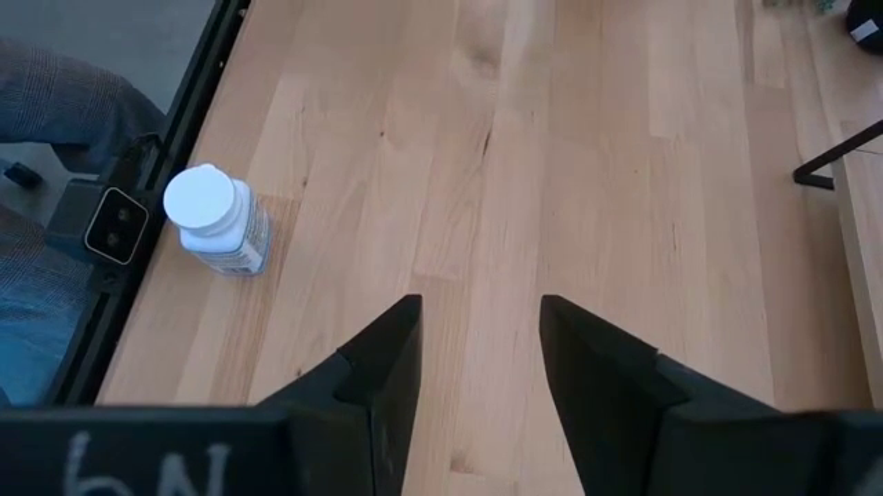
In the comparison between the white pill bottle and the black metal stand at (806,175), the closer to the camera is the white pill bottle.
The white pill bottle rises 0.082 m from the table.
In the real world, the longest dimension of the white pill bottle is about 0.083 m.
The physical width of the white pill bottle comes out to 0.053 m.
